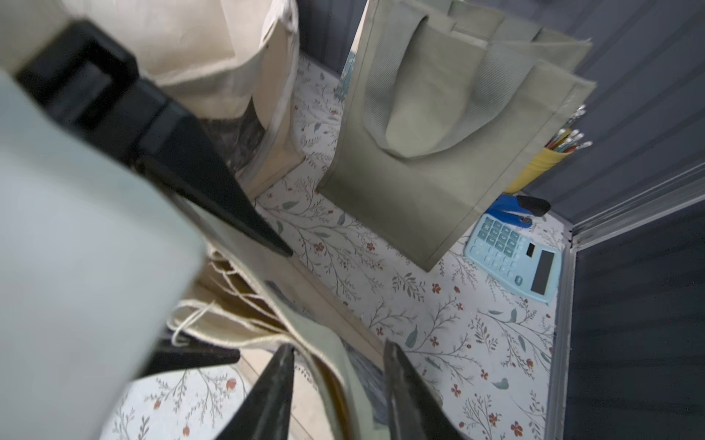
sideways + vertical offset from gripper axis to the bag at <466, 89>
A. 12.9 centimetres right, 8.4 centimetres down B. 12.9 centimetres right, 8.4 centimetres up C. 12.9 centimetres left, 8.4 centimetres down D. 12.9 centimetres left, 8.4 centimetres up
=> B
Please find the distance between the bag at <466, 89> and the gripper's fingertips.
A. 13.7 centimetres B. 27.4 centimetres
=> B
